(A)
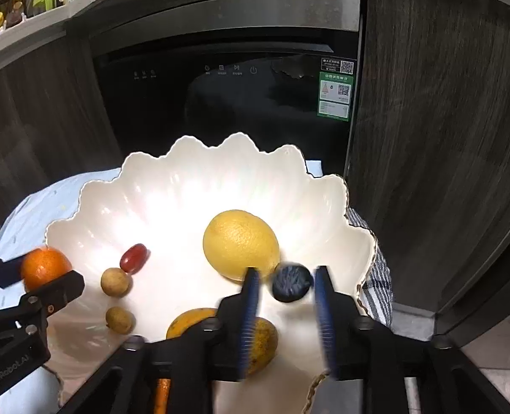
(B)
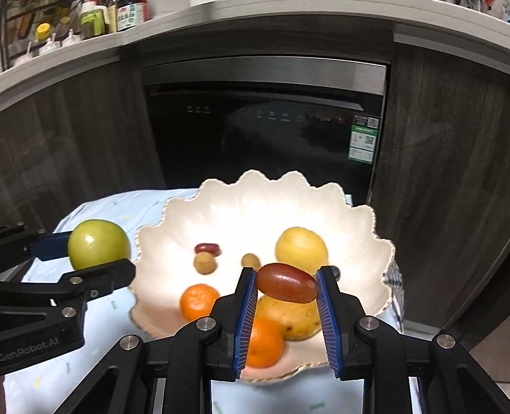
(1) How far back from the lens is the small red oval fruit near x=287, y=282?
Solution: 113 mm or so.
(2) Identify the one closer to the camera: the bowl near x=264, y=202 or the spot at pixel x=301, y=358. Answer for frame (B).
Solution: The spot at pixel x=301, y=358 is nearer the lens.
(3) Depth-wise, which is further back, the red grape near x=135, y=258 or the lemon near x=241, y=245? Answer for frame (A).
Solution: The farther one is the red grape.
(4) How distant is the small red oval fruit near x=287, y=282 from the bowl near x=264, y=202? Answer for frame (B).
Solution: About 259 mm, straight-line.
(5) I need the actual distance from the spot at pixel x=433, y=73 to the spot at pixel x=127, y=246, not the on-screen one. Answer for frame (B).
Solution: Approximately 429 mm.
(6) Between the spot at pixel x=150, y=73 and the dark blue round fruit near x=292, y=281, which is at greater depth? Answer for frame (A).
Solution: That would be the spot at pixel x=150, y=73.
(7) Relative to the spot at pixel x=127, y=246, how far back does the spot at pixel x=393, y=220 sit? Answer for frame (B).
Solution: Approximately 296 mm.
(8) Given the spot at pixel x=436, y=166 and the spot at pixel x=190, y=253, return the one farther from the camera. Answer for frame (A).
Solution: The spot at pixel x=436, y=166 lies farther out.
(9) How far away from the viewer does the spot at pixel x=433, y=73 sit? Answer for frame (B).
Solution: Close to 280 mm.
